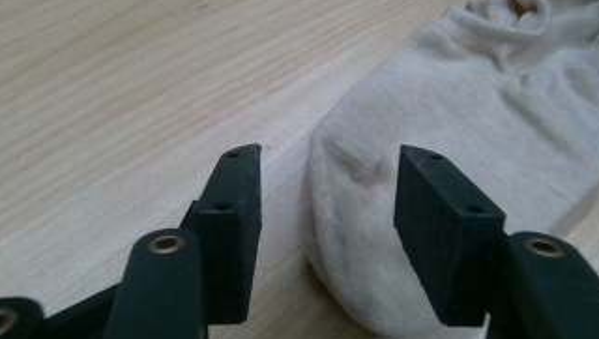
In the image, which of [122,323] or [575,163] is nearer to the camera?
[122,323]

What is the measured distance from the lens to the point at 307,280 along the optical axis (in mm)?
133

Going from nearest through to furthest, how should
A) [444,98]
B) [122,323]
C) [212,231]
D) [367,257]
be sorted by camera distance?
[122,323] < [212,231] < [367,257] < [444,98]

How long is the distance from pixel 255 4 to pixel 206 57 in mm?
40

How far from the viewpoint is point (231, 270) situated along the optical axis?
77 millimetres

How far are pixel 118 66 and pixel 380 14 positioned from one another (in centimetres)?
12.2

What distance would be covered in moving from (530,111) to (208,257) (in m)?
0.14

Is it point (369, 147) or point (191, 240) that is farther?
point (369, 147)

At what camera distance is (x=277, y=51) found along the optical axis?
0.18 m

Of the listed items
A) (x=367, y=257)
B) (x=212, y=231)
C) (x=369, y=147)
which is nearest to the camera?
(x=212, y=231)

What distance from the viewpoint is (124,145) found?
0.15 m

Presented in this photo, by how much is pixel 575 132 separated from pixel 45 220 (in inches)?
7.76

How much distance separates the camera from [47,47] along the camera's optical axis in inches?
6.84

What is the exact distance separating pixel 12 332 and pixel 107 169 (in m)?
0.10

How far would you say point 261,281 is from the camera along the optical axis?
0.13 meters

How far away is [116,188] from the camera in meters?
0.14

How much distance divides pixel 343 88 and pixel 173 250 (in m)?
0.12

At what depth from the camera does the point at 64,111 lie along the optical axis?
0.16 m

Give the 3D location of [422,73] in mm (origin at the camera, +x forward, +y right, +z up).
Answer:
(169, 51, 40)

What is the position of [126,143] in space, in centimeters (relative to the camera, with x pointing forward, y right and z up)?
(15.3, -6.6, 1.0)

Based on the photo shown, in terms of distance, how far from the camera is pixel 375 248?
0.11 m

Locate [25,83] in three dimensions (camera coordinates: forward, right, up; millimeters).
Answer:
(164, -114, 36)

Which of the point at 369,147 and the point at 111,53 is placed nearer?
the point at 369,147
